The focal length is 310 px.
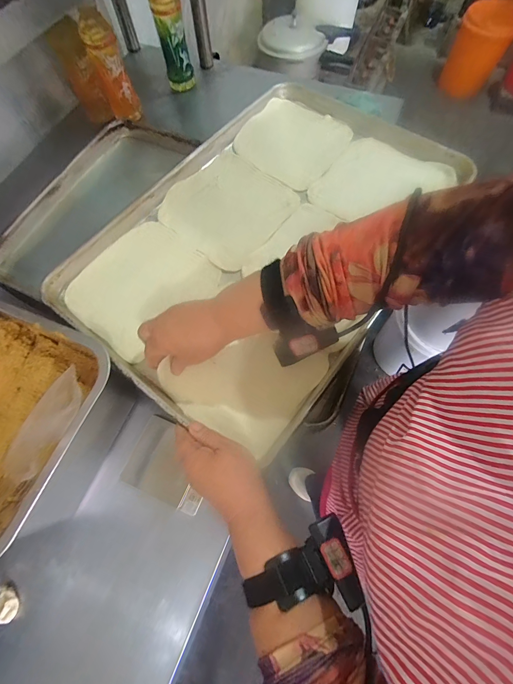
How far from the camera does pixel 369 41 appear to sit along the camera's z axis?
62.77 inches

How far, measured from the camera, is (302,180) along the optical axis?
1.740 ft

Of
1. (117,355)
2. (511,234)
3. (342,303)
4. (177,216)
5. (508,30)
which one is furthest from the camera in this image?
(508,30)

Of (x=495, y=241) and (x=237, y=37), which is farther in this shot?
(x=237, y=37)

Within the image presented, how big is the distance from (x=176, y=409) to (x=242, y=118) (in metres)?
0.533

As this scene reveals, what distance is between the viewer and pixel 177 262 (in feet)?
1.522

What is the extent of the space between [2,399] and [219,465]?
12.59 inches

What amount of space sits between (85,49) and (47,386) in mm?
707

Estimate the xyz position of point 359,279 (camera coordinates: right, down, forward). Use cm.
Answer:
(8.8, -5.3, 26.2)

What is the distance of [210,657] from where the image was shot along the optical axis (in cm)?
101.5

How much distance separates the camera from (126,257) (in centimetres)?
46.3

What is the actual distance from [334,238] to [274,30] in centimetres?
150.8

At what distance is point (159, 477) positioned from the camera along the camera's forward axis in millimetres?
439

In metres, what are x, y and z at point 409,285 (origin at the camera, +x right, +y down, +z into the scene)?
(0.129, -0.047, 0.257)

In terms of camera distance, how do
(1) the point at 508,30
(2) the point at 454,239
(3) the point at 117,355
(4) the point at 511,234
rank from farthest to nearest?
(1) the point at 508,30
(3) the point at 117,355
(2) the point at 454,239
(4) the point at 511,234

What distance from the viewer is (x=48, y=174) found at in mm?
769

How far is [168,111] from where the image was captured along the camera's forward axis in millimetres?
854

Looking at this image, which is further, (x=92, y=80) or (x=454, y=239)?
(x=92, y=80)

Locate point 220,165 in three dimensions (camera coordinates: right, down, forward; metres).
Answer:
(-0.063, -0.314, 0.542)

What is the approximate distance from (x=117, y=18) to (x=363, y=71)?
1321mm

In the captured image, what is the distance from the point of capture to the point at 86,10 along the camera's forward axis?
0.593 metres

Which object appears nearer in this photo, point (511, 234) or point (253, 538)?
point (511, 234)

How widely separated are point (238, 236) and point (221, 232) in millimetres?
29
